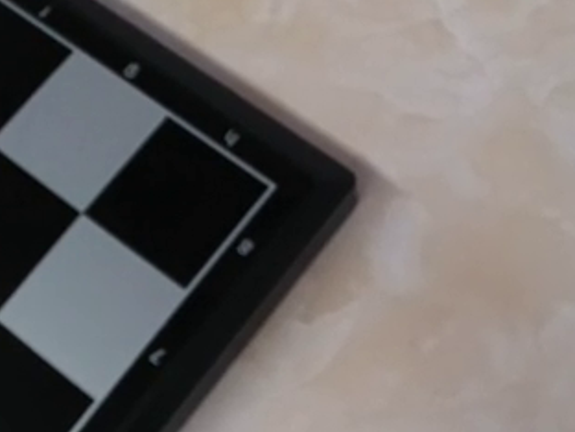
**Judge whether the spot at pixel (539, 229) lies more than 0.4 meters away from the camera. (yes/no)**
no

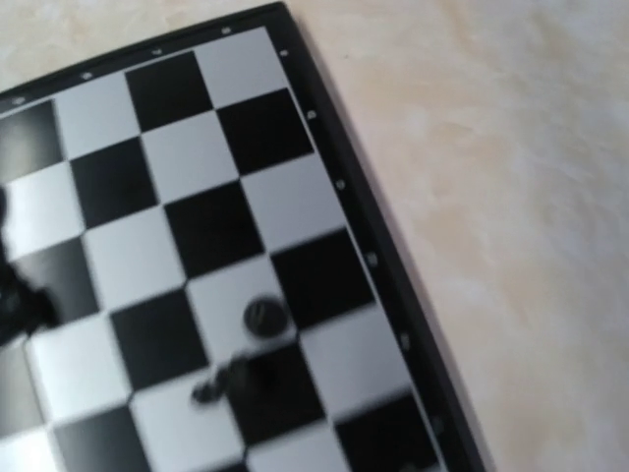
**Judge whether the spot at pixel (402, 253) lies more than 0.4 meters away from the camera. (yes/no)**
no

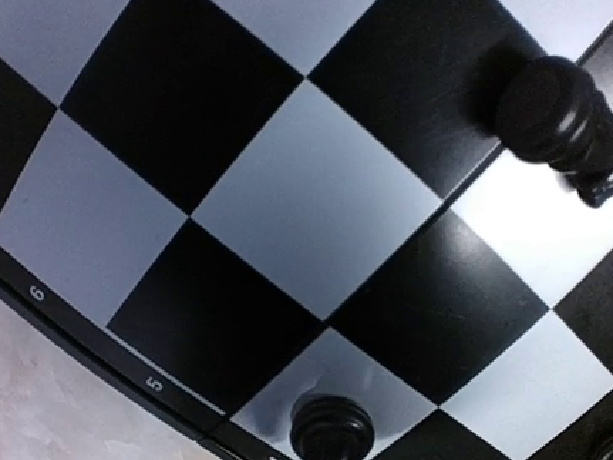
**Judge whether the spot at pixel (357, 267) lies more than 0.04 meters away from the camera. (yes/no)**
yes

